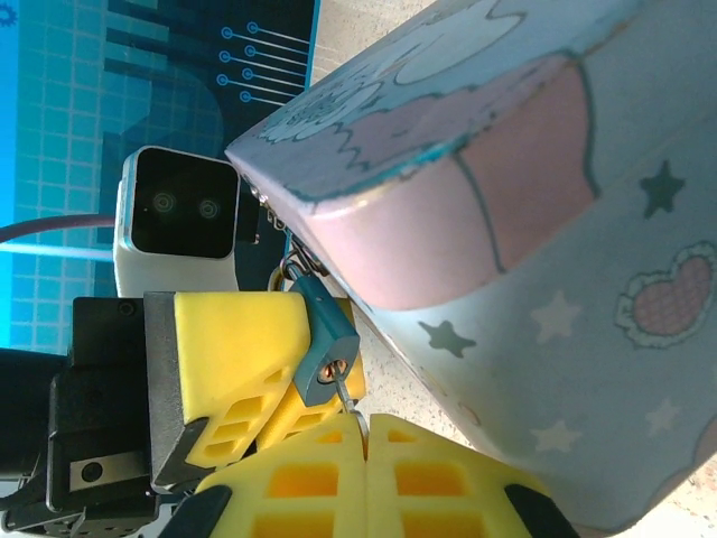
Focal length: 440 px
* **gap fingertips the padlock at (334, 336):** 2.3 cm
